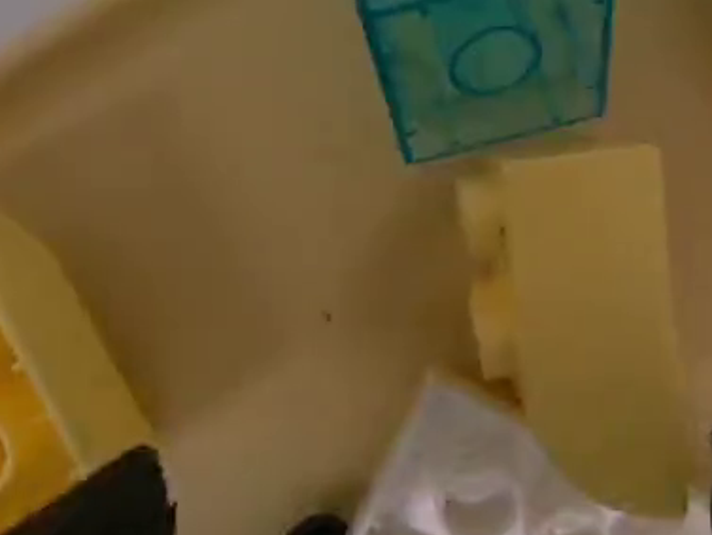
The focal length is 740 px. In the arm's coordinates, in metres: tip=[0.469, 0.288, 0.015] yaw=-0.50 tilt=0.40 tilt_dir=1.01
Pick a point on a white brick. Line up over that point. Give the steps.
White brick: at (480, 513)
Where the gripper would land: (439, 432)
Offset right in the picture ≈ 0.007 m
Offset up in the picture ≈ -0.012 m
Picture right, in the arm's axes = (cos(yaw), sin(yaw)) = (cos(-0.50), sin(-0.50)) = (0.878, -0.479)
Picture up, in the arm's axes = (-sin(yaw), cos(yaw)) = (0.479, 0.878)
Move = offset right × picture right + offset up × picture up = 0.007 × (0.878, -0.479) + (-0.012) × (0.479, 0.878) = (0.000, -0.014) m
Goal = tip + move = (0.469, 0.288) + (0.000, -0.014) = (0.469, 0.274) m
Length of the move = √(0.000² + (-0.014)²) = 0.014 m
Lined up before the move (within 0.02 m)? 0.014 < 0.02, so yes
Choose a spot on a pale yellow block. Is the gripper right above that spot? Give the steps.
Pale yellow block: at (597, 303)
Where the gripper would land: (439, 432)
Offset right in the picture ≈ 0.019 m
Offset up in the picture ≈ 0.023 m
Picture right, in the arm's axes = (cos(yaw), sin(yaw)) = (cos(-0.50), sin(-0.50)) = (0.878, -0.479)
Picture up, in the arm's axes = (-sin(yaw), cos(yaw)) = (0.479, 0.878)
Move = offset right × picture right + offset up × picture up = 0.019 × (0.878, -0.479) + 0.023 × (0.479, 0.878) = (0.028, 0.011) m
Goal = tip + move = (0.469, 0.288) + (0.028, 0.011) = (0.497, 0.299) m
Length of the move = √(0.028² + 0.011²) = 0.030 m
Lined up (within 0.02 m)? 0.030 ≥ 0.02, so no
